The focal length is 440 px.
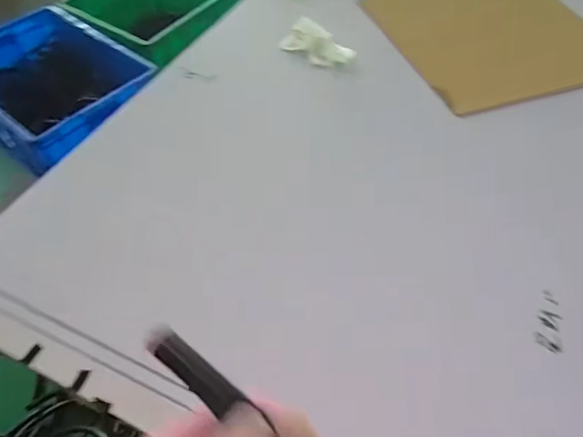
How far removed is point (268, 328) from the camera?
22.41 inches

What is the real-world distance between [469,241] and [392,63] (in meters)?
0.278

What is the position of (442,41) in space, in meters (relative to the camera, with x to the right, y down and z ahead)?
(0.201, -0.236, 0.584)

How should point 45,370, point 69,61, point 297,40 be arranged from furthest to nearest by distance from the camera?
1. point 69,61
2. point 297,40
3. point 45,370

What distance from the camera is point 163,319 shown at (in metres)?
0.518

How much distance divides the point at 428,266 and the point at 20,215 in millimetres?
471

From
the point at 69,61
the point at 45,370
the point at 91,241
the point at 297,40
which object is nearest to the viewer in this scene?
the point at 45,370

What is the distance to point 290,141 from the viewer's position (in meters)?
0.603

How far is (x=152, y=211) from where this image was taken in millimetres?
539

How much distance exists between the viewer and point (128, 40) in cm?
133.3

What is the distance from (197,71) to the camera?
0.599m

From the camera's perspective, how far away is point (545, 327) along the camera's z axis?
0.418 metres

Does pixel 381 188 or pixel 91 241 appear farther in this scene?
pixel 381 188

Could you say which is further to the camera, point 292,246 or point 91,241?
point 292,246

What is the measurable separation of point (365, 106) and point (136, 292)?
0.382 meters

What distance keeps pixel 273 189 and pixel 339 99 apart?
156mm

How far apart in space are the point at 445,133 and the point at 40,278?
0.494 m

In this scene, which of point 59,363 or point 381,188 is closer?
point 59,363

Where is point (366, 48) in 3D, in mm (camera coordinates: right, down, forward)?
(113, -256, 660)

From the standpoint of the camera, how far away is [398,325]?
1.847 ft

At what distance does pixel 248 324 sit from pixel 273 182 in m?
0.191

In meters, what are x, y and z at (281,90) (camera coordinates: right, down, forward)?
(-0.013, -0.178, 0.611)

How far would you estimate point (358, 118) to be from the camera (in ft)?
1.982
